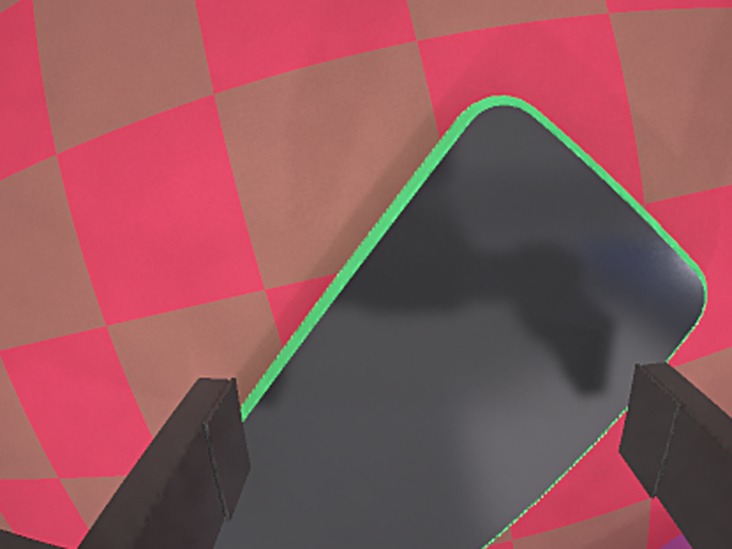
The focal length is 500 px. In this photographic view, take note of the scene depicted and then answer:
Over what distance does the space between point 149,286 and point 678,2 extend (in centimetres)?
14.2

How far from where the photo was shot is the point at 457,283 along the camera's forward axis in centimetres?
9.7

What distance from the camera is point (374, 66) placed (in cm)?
9.5

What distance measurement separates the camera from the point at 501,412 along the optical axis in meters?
0.104

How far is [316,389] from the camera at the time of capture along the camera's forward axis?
10.4cm

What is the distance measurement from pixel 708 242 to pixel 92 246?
15.0cm

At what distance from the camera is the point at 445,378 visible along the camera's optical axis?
4.04 inches

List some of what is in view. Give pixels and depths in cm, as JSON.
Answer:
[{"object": "phone", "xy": [448, 375], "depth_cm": 10.2}]

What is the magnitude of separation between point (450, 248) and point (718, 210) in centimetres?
7.0

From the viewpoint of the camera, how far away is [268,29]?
0.308 ft

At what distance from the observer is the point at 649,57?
0.091m

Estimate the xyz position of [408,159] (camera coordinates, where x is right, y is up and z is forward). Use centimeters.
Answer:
(0.9, 2.4, 10.0)

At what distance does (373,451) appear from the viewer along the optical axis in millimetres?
108

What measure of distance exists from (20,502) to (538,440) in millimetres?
169

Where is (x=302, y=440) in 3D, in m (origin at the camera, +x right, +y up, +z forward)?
(-0.015, -0.038, 0.108)
